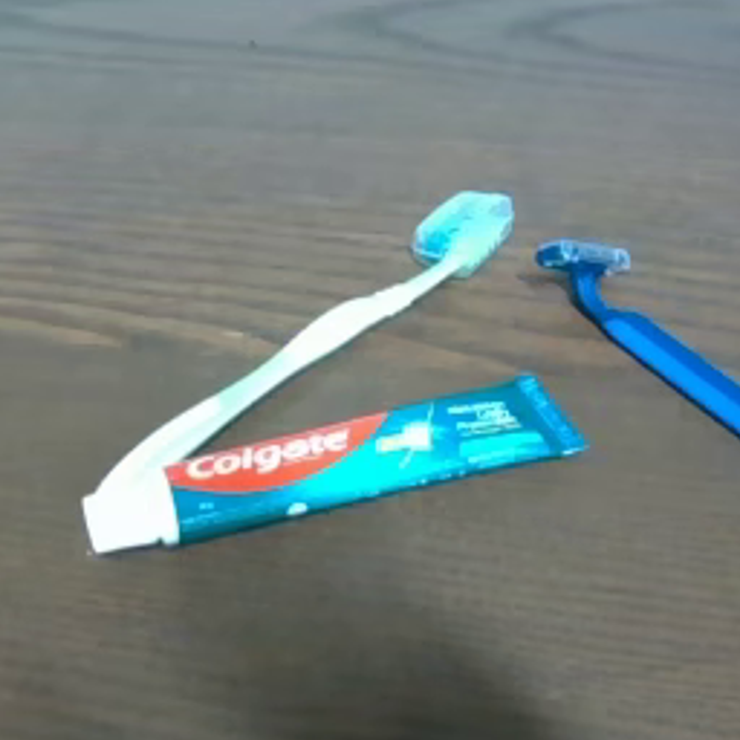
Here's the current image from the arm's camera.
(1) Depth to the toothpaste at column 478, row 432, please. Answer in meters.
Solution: 0.275 meters
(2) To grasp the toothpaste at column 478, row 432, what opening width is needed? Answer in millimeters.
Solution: 22 millimeters
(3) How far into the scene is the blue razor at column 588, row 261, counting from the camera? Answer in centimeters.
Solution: 32.4 centimeters
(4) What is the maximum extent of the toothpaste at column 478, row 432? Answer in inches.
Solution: 5.6 inches
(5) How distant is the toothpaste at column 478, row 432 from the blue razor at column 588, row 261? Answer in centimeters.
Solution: 9.4 centimeters
